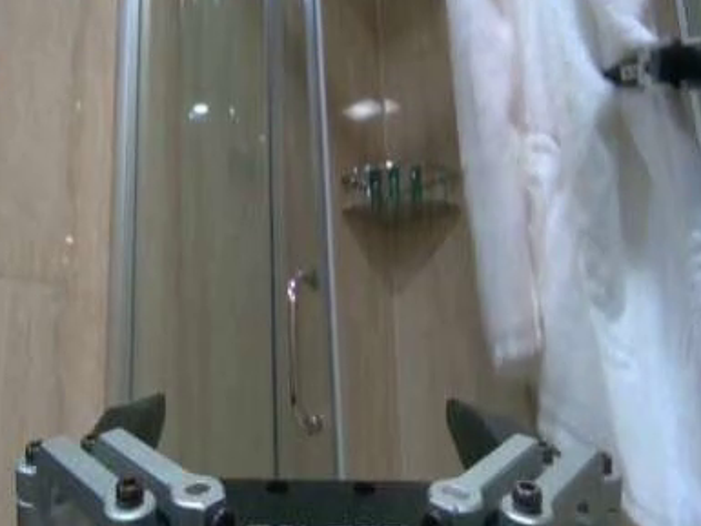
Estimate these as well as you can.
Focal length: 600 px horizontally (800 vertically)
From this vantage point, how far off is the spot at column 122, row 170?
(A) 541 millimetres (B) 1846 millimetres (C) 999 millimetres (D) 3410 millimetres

(C) 999 millimetres

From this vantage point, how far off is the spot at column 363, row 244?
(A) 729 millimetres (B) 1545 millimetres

(B) 1545 millimetres

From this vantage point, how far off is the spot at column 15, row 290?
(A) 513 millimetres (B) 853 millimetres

(B) 853 millimetres

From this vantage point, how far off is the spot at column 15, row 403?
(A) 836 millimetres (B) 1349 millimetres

(A) 836 millimetres

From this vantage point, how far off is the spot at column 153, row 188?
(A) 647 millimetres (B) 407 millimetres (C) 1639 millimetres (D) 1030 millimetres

(D) 1030 millimetres

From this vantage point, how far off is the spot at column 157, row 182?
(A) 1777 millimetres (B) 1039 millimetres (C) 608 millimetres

(B) 1039 millimetres

